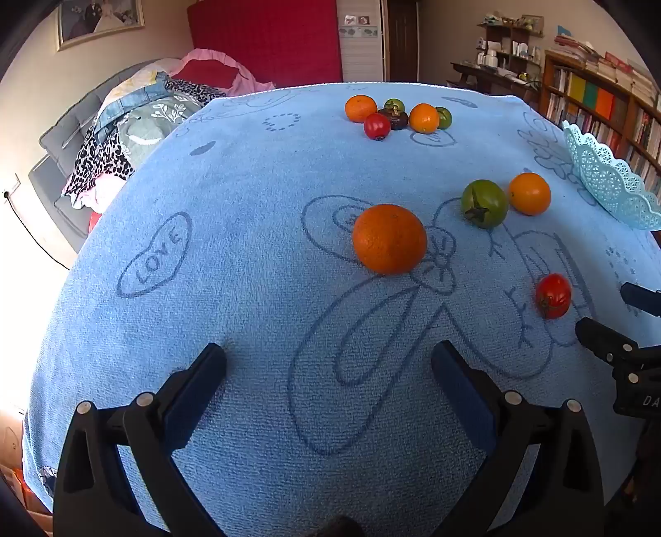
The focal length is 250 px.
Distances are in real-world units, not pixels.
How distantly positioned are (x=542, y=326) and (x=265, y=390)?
15.8 cm

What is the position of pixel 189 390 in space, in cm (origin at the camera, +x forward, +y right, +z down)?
(7.5, -5.0, 4.2)

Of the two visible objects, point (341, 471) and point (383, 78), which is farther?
point (383, 78)

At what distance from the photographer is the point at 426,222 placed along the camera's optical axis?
163mm

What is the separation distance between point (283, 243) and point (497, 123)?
15.94 inches

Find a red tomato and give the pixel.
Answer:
[553,295]

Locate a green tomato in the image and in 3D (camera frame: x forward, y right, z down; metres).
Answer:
(483,203), at (0.141, 0.103, -0.046)

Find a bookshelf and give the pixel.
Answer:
(599, 95)

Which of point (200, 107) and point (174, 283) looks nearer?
point (174, 283)

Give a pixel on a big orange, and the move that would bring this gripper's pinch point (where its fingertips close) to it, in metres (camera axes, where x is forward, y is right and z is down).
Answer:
(389, 238), offset (-0.012, 0.030, -0.051)

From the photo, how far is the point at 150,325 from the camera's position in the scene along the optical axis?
12.1cm

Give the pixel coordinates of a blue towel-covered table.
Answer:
(248,256)

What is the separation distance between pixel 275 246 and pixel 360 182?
0.292 ft

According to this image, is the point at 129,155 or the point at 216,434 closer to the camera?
the point at 216,434

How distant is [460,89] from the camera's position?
446 mm

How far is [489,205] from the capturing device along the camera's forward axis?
0.14 m

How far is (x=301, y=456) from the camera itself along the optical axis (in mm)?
85

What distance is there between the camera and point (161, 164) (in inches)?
9.90

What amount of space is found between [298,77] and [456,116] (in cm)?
295.2

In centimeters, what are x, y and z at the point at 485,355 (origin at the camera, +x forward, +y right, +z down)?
(10.6, 8.0, 4.2)

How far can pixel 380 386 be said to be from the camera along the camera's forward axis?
0.337 ft

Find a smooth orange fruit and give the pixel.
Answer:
[529, 193]

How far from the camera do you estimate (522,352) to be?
0.10 m
